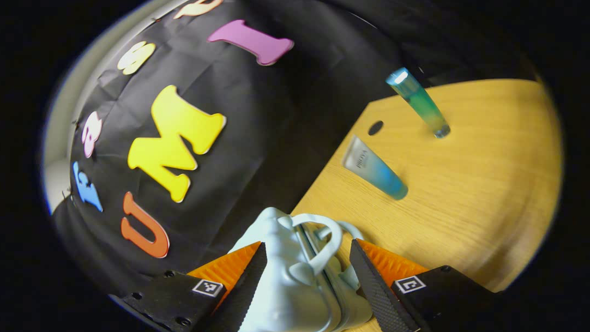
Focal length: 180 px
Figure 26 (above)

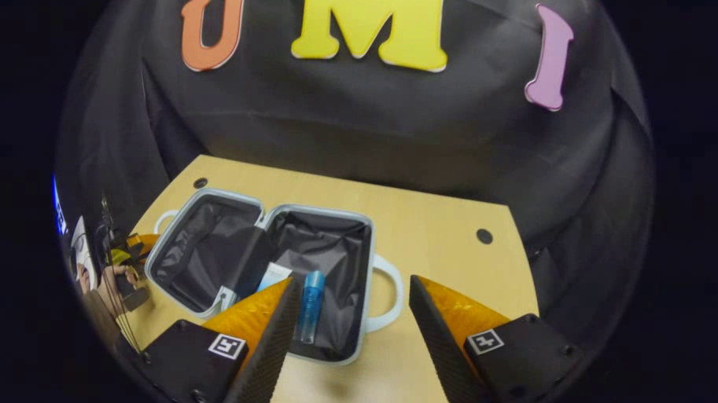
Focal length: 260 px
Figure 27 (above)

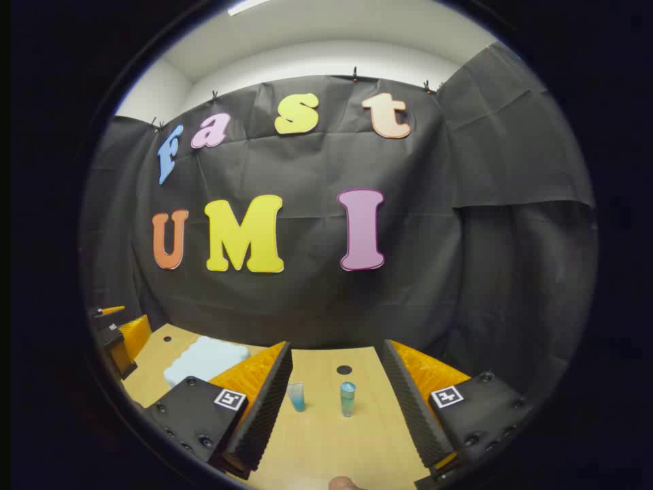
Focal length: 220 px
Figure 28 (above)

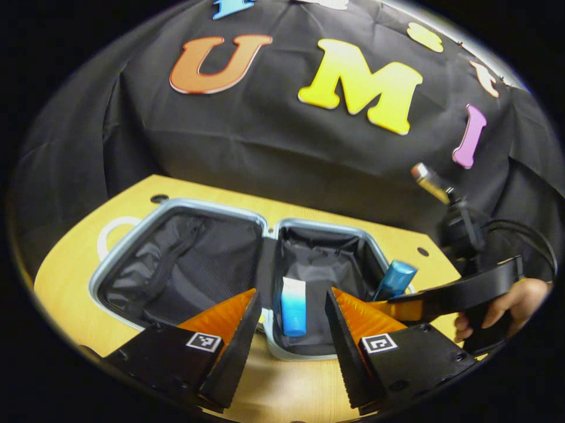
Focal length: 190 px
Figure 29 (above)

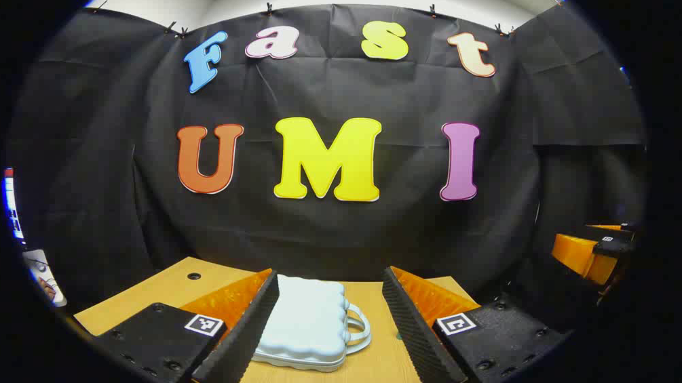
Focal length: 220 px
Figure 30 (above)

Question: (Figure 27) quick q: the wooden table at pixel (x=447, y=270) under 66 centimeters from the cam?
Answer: Yes

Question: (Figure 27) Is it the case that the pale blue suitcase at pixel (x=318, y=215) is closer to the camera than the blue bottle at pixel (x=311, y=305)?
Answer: No

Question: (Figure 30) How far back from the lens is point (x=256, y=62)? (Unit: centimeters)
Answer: Approximately 61.9 centimeters

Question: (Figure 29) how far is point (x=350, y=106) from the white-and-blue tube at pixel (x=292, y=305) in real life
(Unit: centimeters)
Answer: Approximately 52.1 centimeters

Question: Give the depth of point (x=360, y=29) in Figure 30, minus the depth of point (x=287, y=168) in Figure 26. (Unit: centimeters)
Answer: 8.6 centimeters

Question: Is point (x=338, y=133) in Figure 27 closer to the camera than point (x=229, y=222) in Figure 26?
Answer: No

